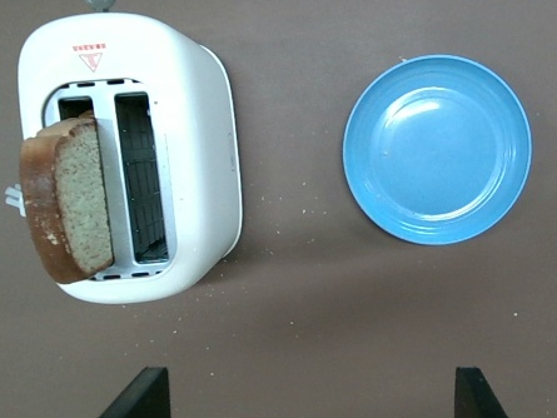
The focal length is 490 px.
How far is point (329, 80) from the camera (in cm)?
51.9
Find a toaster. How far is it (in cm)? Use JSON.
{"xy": [155, 89], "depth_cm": 35.8}
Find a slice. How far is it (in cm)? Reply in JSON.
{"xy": [60, 160], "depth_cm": 30.1}
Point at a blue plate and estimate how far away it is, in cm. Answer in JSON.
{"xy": [436, 139], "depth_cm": 52.4}
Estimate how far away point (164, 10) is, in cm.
50.3
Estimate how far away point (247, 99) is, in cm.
51.8
